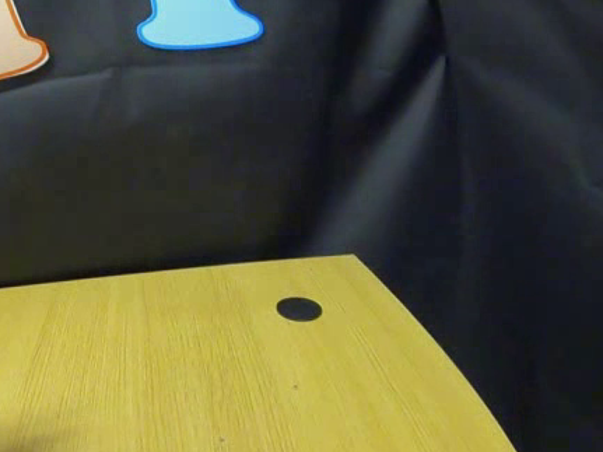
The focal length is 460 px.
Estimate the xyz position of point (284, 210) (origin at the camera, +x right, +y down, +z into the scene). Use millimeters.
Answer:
(-24, -25, 676)

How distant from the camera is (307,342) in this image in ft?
1.550

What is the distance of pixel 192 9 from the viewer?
530 millimetres

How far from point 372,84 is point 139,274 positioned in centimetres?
48.8

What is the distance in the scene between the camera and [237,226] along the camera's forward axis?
657 millimetres

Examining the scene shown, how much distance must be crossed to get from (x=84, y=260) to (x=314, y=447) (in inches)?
17.56

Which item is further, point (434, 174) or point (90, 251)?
point (434, 174)

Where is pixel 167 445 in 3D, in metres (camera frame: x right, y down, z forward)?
(-0.094, 0.194, 0.302)

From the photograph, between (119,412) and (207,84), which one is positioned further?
(207,84)

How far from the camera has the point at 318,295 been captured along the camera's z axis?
0.578 meters

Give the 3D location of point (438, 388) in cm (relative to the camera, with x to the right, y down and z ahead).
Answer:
(15.2, 16.2, 41.4)

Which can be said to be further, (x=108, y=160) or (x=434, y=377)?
(x=108, y=160)

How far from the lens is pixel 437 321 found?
32.69 inches

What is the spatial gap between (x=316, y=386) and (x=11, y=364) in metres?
0.321

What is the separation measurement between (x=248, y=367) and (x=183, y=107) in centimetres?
37.9

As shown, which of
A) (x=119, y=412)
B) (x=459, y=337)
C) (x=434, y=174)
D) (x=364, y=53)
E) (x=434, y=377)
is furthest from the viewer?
(x=459, y=337)

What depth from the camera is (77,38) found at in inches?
19.28

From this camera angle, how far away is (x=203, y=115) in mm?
584

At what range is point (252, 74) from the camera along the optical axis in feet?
1.928

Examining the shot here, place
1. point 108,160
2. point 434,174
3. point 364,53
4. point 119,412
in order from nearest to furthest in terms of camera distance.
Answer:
1. point 119,412
2. point 108,160
3. point 364,53
4. point 434,174

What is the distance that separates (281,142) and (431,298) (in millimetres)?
415

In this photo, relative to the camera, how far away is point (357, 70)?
0.644 metres

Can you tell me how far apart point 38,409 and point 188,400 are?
0.462 ft
